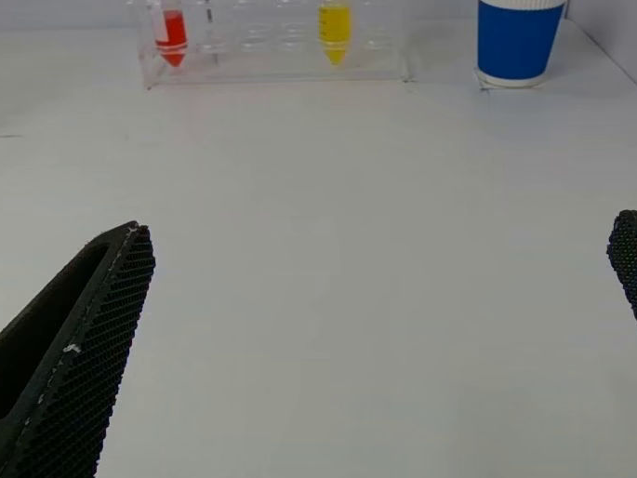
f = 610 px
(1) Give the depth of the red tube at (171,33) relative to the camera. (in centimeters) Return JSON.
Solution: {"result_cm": 53.8}
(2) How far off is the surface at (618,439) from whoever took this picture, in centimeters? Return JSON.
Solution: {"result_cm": 24.5}
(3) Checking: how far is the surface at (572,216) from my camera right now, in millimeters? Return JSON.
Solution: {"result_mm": 372}
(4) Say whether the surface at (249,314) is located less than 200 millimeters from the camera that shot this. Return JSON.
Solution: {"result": false}
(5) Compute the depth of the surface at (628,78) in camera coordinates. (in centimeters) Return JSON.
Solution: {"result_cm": 53.3}
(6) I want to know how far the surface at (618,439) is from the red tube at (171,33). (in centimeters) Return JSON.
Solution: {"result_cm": 46.8}
